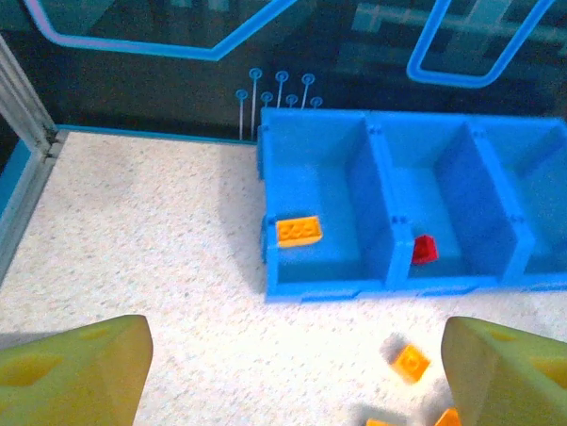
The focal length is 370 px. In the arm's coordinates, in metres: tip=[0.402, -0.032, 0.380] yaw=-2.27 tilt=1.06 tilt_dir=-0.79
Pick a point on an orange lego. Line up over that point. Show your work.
Orange lego: at (299, 230)
Spot straight below the gripper: (243, 415)
Gap right in the picture ≈ 0.058 m
Gap up in the picture ≈ 0.219 m
Picture right, in the arm's axes = (cos(yaw), sin(yaw)) = (cos(-2.27), sin(-2.27)) = (-0.644, -0.765)
Picture up, in the arm's axes = (-sin(yaw), cos(yaw)) = (0.765, -0.644)
Move = gap right × picture right + gap up × picture up = 0.058 × (-0.644, -0.765) + 0.219 × (0.765, -0.644) = (0.130, -0.185) m
Goal = tip + move = (0.402, -0.032) + (0.130, -0.185) = (0.532, -0.217) m
Distance to move = √(0.130² + (-0.185)²) = 0.226 m
Lined up already (within 0.02 m)? 0.226 ≥ 0.02, so no
